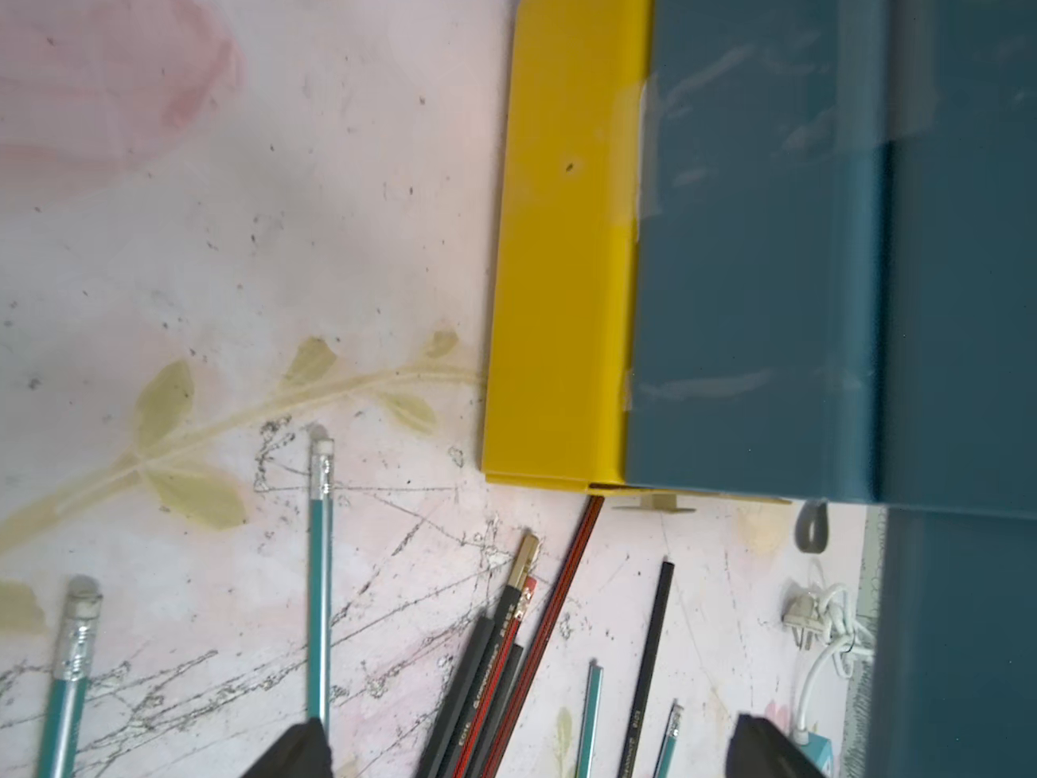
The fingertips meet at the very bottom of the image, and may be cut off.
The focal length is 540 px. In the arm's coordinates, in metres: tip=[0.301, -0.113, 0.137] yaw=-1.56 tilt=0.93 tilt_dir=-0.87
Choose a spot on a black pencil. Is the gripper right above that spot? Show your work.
Black pencil: pixel (664, 576)
Going straight down, the gripper lands at: (270, 632)
Offset right in the image ≈ 0.246 m
Offset up in the image ≈ -0.010 m (as if seen from straight overhead; perspective puts the point's pixel above the landing spot)
Image right, in the arm's axes = (cos(yaw), sin(yaw)) = (cos(-1.56), sin(-1.56)) = (0.011, -1.000)
Image up, in the arm's axes = (-sin(yaw), cos(yaw)) = (1.000, 0.011)
Move = offset right × image right + offset up × image up = 0.246 × (0.011, -1.000) + (-0.010) × (1.000, 0.011) = (-0.007, -0.246) m
New position = tip + move = (0.301, -0.113) + (-0.007, -0.246) = (0.294, -0.359) m
Distance to move = √((-0.007)² + (-0.246)²) = 0.246 m
Lined up (within 0.02 m)? 0.246 ≥ 0.02, so no
